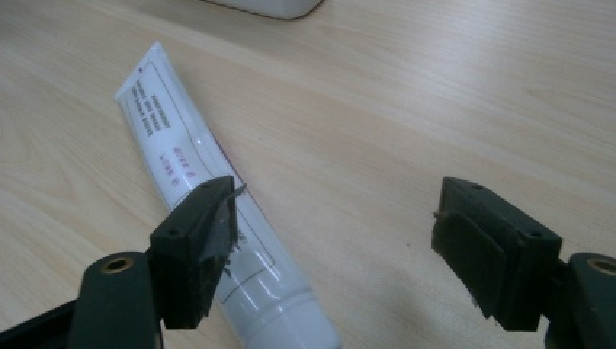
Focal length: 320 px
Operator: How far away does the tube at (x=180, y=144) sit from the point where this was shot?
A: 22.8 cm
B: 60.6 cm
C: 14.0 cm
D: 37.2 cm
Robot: C
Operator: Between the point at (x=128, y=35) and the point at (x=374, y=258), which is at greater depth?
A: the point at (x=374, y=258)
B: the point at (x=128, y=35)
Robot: B
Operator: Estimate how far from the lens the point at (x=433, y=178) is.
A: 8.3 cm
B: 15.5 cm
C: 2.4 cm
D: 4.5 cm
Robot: B
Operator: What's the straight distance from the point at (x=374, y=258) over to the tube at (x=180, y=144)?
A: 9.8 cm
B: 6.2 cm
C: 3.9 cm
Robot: A
